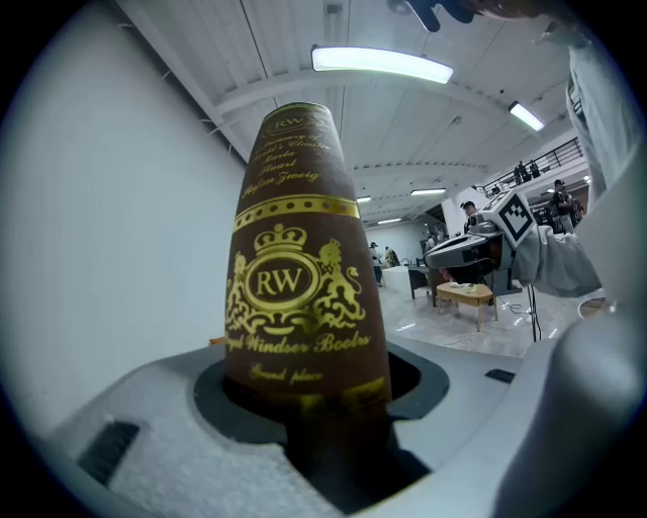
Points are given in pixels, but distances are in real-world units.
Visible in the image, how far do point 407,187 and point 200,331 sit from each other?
16.570ft

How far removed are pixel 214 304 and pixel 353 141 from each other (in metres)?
2.62

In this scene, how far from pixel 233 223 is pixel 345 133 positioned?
1.86 metres

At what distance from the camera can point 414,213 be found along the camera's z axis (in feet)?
15.74

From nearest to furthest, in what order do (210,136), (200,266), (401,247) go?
(200,266)
(210,136)
(401,247)

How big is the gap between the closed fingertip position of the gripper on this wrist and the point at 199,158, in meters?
1.65

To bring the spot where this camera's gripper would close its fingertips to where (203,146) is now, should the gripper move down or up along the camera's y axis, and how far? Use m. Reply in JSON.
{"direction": "up", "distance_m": 1.086}

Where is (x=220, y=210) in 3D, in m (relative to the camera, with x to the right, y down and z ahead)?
(-0.982, -0.448, 1.251)

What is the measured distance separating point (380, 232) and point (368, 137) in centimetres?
361.1

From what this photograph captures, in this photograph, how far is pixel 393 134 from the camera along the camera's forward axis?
181.1 cm

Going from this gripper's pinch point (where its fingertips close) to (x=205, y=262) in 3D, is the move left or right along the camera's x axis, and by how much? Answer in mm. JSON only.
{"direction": "left", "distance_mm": 891}

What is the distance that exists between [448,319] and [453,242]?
242.3 cm

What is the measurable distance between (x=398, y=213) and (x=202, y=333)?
5.59m

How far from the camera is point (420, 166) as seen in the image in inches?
106.19

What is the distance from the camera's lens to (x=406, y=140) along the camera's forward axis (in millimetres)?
1946

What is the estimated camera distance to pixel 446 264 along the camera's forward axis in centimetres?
20.7

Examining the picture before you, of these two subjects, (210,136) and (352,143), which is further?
(352,143)

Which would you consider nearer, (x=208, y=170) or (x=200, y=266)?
(x=200, y=266)

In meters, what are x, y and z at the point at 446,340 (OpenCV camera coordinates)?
(1.436, 0.973, 1.386)

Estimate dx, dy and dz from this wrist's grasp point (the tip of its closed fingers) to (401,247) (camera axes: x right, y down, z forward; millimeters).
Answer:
(2756, -439, 4996)

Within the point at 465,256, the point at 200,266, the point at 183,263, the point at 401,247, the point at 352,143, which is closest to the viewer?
the point at 465,256

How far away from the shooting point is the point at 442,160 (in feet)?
8.30

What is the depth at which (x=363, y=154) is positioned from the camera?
2.27 meters

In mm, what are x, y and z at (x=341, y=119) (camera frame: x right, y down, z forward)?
(207, -1720, 1506)

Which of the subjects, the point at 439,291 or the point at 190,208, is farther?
the point at 439,291

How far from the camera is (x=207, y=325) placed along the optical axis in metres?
0.84

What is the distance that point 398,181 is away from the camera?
11.218 feet
